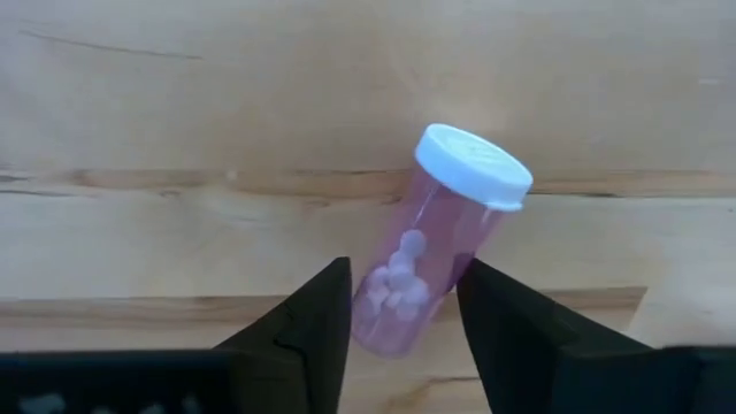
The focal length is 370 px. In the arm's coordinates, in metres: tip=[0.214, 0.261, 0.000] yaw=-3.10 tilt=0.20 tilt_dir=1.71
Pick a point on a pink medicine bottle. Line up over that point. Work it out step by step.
Pink medicine bottle: pixel (428, 248)
Spot straight below the gripper: (410, 270)
Offset right in the picture ≈ 0.004 m
Offset up in the picture ≈ 0.014 m
Picture right, in the arm's axes = (cos(yaw), sin(yaw)) = (cos(-3.10), sin(-3.10)) = (-0.999, -0.042)
Picture up, in the arm's axes = (-sin(yaw), cos(yaw)) = (0.042, -0.999)
Move = offset right · picture right + offset up · picture up = 0.004 · (-0.999, -0.042) + 0.014 · (0.042, -0.999) = (-0.003, -0.014) m
Target = tip + move = (0.214, 0.261) + (-0.003, -0.014) = (0.211, 0.247) m
Distance to move = √((-0.003)² + (-0.014)²) = 0.014 m
Lined up before the move (within 0.02 m)? 0.014 < 0.02, so yes
